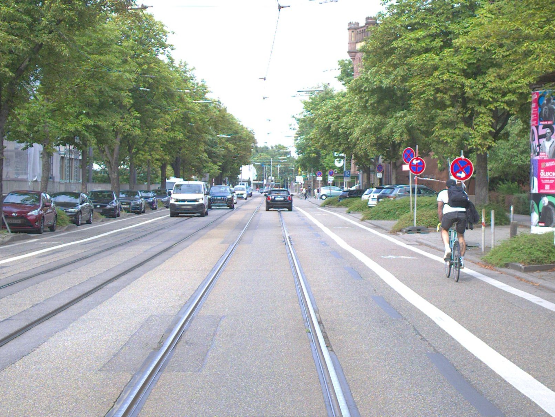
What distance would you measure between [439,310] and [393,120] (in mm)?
55524

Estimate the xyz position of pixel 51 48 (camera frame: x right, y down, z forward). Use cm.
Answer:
(-707, -497, 3707)

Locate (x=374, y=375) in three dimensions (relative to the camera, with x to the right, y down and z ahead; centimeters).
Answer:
(78, 134, 962)

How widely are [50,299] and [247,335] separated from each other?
4.64 m

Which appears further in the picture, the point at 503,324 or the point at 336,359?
the point at 503,324

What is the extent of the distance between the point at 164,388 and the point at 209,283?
9.65 meters

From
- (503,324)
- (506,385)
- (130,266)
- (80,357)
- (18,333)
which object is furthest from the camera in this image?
(130,266)

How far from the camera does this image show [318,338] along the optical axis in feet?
39.1

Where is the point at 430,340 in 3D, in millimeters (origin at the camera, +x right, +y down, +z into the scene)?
(1546, 1317, 11979)

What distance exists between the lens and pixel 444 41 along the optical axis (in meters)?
42.8

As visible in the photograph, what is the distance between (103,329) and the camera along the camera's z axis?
12.5 meters

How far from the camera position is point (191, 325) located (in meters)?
13.0

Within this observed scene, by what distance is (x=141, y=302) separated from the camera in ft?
50.6

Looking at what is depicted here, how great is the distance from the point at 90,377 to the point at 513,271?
1454 centimetres

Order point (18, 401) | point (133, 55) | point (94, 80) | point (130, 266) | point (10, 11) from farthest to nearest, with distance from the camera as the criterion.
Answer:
point (133, 55) > point (94, 80) > point (10, 11) > point (130, 266) > point (18, 401)

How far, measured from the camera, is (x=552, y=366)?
1045 centimetres

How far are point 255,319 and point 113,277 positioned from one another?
263 inches

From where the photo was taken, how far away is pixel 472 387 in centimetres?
917

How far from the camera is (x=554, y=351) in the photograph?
11486 mm

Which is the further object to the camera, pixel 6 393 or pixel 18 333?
pixel 18 333

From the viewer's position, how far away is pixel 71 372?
31.3 ft

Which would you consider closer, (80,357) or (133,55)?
(80,357)

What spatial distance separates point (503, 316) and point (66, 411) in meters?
7.72
